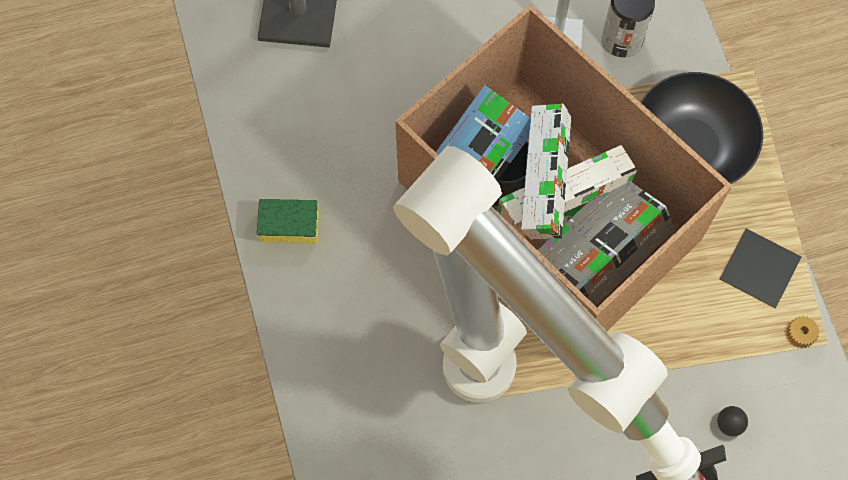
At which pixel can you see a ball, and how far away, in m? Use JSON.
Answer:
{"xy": [732, 421], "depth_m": 1.892}

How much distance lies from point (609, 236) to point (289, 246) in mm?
474

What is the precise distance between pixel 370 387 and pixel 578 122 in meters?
0.506

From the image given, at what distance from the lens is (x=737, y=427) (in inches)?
74.50

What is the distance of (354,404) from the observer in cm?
194.3

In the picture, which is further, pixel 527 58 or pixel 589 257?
pixel 527 58

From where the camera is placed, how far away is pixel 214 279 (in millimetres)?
2724

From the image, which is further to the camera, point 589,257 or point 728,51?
point 728,51

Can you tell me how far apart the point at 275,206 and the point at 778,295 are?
749 mm

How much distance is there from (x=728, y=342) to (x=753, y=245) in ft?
0.508

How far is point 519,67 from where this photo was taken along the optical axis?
2062mm

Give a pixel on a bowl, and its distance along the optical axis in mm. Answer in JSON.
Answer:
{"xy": [710, 120], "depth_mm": 2082}

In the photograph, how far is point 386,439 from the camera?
6.320 feet

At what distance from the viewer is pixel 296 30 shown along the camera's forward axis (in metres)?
2.126

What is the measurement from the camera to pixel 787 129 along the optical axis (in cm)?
283.2

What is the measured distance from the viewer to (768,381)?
1954mm

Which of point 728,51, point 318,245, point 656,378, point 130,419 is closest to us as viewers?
point 656,378

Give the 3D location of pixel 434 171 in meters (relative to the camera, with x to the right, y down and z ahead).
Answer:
(0.011, -0.072, 1.430)

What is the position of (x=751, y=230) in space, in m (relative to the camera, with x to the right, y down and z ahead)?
(0.488, -0.014, 2.028)
